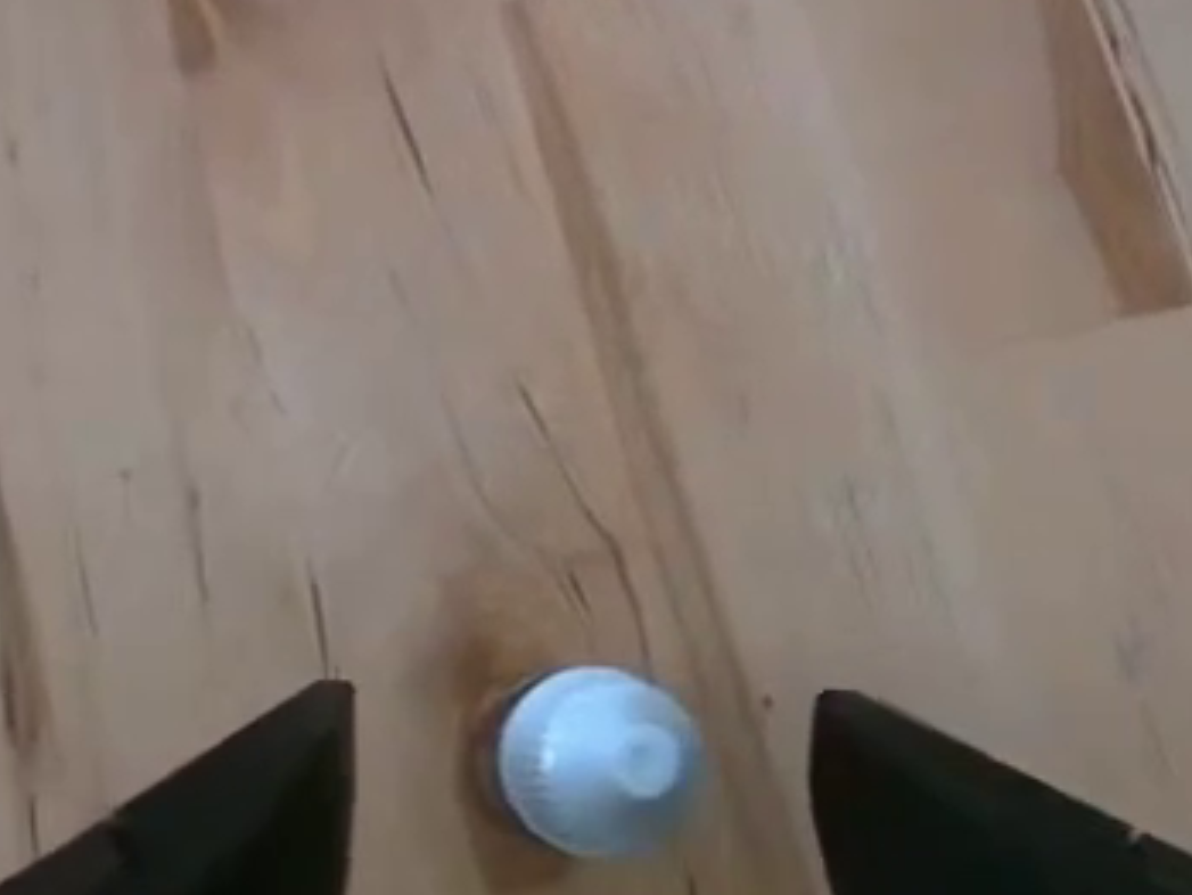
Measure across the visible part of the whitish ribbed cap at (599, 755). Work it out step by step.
Actual span ~ 1.7 cm
Edge pixels: (554, 846), (638, 678)
Span in the image = sqrt((638 - 554)**2 + (846 - 678)**2) = 188 px
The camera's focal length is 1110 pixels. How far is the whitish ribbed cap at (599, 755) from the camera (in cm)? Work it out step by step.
Depth = focal length * actual span / span in the image = 1110 * 1.7 / 188 = 10.0 cm
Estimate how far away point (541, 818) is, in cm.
9.8
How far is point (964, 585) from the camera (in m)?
0.145
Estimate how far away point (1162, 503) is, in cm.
15.1
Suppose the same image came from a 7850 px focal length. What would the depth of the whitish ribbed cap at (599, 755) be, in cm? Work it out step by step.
Depth = focal length * actual span / span in the image = 7850 * 1.7 / 188 = 71.0 cm
